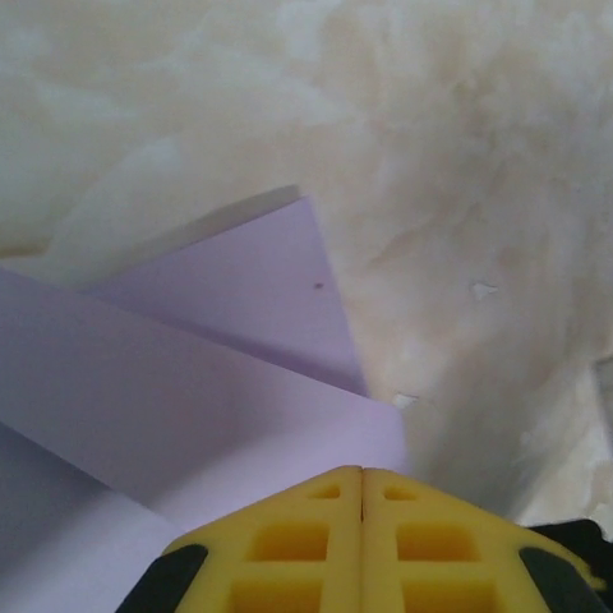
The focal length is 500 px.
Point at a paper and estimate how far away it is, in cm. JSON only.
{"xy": [197, 428], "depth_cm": 10.7}
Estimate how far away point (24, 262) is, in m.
0.085
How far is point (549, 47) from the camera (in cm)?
20.1
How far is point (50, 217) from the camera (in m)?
0.087
